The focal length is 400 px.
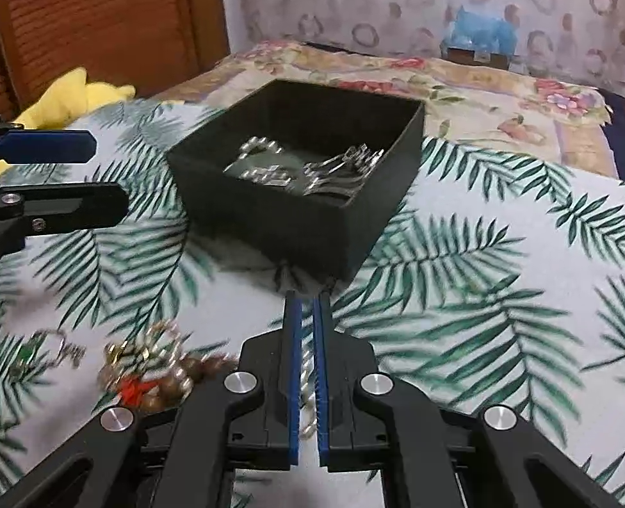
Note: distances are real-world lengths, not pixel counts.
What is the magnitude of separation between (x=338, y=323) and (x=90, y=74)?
1120 millimetres

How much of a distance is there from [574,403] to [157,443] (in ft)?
0.587

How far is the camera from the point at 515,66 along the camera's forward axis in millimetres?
1612

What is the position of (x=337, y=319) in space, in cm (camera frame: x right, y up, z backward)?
(1.3, -3.4, -20.4)

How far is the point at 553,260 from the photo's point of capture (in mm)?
213

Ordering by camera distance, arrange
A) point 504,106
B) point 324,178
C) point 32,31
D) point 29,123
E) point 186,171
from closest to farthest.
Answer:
1. point 186,171
2. point 324,178
3. point 29,123
4. point 32,31
5. point 504,106

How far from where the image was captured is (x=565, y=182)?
263 mm

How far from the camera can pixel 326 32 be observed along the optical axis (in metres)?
1.947

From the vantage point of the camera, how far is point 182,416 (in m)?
0.070

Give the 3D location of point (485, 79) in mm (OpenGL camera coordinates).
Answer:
(575, 556, -1115)

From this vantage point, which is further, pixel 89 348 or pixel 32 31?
pixel 32 31

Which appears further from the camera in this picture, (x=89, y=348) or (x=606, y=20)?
(x=606, y=20)

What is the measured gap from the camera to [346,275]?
21.4cm

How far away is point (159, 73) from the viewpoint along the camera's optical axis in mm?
1181

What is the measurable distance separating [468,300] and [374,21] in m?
2.039

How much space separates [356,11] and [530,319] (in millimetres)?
2082

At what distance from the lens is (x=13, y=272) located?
24.3 cm

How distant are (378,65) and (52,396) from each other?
53.24 inches

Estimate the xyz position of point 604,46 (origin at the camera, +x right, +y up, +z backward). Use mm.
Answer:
(1439, 948, -1321)

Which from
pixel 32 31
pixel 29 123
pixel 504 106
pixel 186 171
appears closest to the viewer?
pixel 186 171

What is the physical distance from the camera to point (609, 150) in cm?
80.7

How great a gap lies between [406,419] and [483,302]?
0.149m

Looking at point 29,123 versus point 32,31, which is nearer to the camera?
point 29,123
